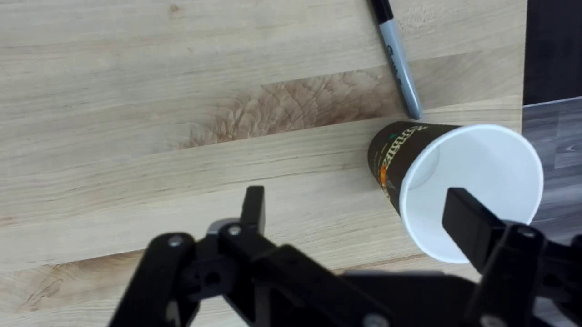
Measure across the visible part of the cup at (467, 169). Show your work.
Real span ≈ 8.6 cm
Edges: (397, 212), (522, 136)
Apparent span = √((522 − 397)² + (212 − 136)²) = 146 px
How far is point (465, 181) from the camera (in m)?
0.257
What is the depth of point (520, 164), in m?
0.212
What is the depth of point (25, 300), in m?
0.309
